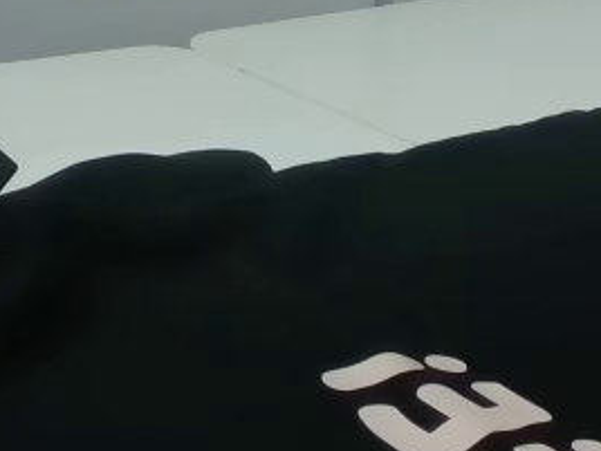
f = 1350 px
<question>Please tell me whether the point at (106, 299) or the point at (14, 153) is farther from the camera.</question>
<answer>The point at (14, 153).</answer>
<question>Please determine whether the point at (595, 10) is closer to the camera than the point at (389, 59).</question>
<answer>Nope.</answer>
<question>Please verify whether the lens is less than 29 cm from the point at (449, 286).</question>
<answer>Nope.</answer>
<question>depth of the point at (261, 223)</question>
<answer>54.8 cm.</answer>
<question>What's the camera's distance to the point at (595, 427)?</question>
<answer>42.0 cm.</answer>
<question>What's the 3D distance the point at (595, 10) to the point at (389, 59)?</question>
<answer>20.9 cm.</answer>
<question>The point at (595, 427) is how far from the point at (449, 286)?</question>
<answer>10.2 cm.</answer>
